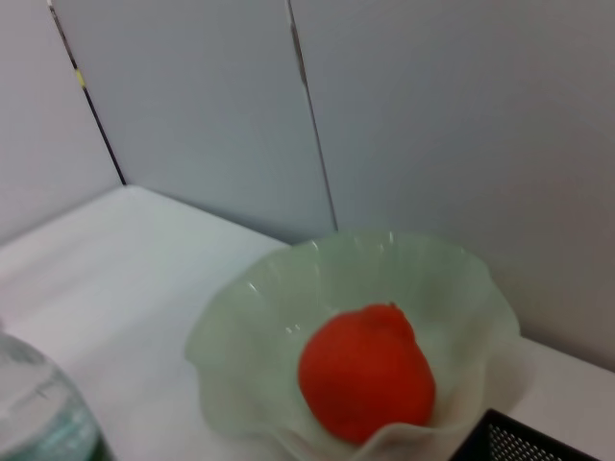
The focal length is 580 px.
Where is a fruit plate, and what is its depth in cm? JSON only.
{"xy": [246, 341], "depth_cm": 45.1}
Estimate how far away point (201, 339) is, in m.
0.45
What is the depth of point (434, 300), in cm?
42.7
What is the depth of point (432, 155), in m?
0.41
